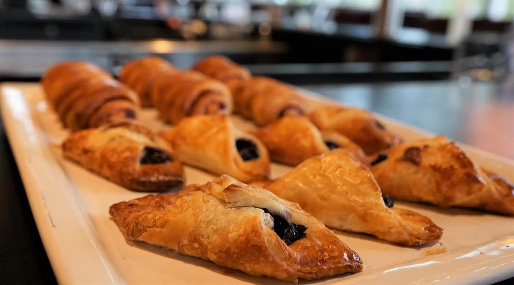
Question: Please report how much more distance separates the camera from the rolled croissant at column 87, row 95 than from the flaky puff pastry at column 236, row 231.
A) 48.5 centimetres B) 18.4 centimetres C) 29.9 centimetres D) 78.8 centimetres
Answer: B

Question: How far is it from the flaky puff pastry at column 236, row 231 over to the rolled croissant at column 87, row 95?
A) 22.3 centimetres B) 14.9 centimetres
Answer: A

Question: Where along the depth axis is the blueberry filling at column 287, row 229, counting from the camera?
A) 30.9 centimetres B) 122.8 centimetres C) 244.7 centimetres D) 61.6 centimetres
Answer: A

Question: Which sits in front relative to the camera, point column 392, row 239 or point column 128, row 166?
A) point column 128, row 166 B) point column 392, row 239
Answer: B

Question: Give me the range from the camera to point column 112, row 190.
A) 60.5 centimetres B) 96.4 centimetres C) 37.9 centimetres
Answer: C

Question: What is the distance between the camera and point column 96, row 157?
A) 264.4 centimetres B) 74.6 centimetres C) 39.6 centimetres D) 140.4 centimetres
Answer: C

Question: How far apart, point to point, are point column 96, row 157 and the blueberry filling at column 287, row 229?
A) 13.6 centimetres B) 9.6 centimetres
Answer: A

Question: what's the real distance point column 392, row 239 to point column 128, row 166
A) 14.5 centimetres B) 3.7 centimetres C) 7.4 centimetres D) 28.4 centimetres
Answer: A

